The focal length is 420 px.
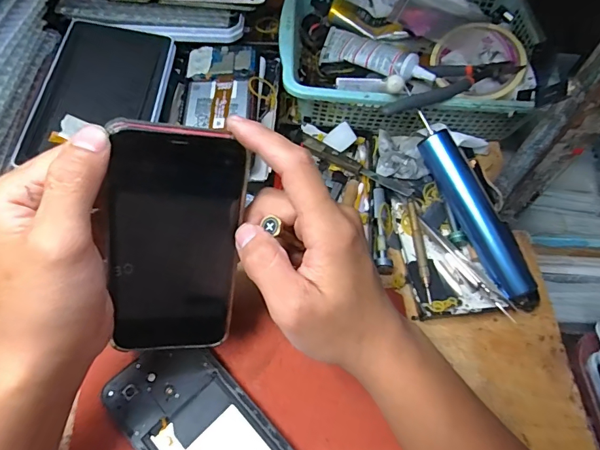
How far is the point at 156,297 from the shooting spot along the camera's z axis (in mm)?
265

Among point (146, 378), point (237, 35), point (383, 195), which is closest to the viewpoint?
point (146, 378)

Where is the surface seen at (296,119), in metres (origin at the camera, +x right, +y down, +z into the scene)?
(-0.004, -0.115, 0.453)

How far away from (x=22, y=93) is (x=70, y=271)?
0.25m

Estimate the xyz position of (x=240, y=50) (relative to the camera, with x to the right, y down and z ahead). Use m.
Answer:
(-0.061, -0.181, 0.430)

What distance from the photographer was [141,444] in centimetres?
28.6

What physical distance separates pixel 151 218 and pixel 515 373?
11.81 inches

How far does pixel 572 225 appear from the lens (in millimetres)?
503

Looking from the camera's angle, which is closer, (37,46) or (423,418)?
(423,418)

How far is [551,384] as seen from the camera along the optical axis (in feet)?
1.07

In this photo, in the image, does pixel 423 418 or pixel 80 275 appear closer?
pixel 80 275

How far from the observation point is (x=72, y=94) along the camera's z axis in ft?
1.24

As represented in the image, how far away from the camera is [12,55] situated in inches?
13.13

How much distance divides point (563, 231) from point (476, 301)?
234 millimetres

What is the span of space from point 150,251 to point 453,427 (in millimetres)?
203

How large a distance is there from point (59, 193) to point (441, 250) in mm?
310

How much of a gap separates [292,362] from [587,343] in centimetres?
26.6

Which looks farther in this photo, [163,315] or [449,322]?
[449,322]

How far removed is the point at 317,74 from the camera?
18.34 inches

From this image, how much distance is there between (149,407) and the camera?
297 mm

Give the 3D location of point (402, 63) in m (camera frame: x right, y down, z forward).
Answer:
(0.099, -0.157, 0.403)

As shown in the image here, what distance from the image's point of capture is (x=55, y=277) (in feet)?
0.61

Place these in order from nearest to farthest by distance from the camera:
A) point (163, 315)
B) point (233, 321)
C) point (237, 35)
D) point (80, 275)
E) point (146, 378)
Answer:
point (80, 275) → point (163, 315) → point (146, 378) → point (233, 321) → point (237, 35)
